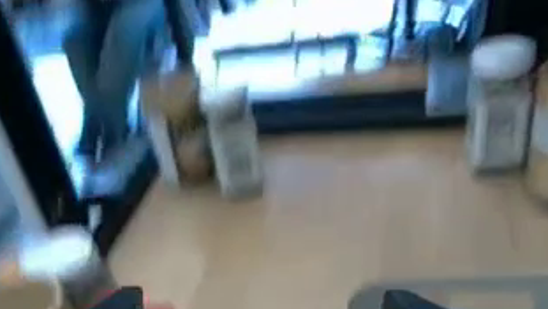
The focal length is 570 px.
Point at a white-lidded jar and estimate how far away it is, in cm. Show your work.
Pixel: (503, 59)
Opposite edges: (494, 168), (504, 36)
Apparent span = sqrt((504 - 494)^2 + (168 - 36)^2) = 132 px
Physical span ≈ 11.0 cm
Depth = focal length * physical span / apparent span = 570 * 11.0 / 132 = 47.5 cm
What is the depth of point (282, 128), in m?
0.64
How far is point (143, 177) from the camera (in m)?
0.61
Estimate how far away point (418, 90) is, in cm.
62.5
